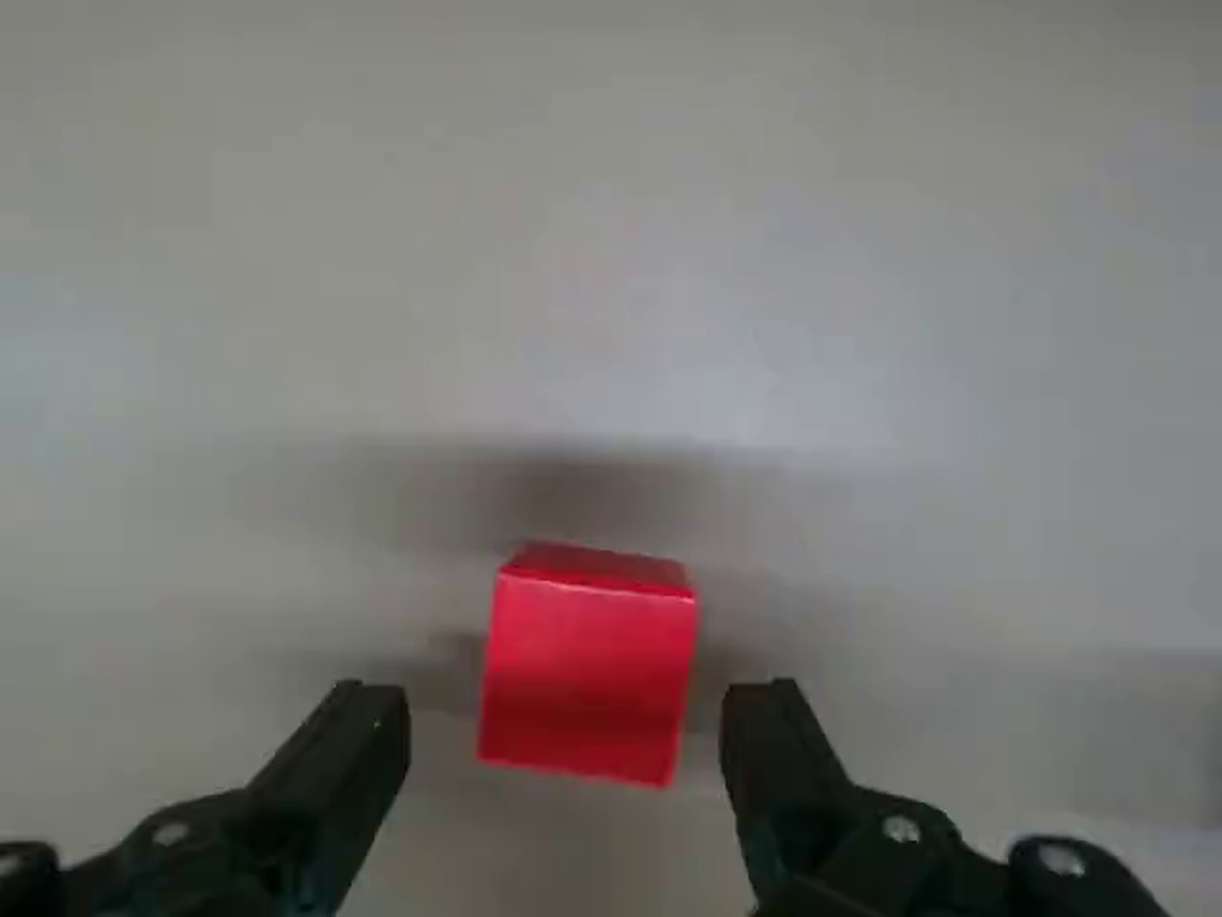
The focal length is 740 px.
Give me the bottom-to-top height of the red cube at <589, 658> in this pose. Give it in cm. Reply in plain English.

Its top is 4.7cm up.

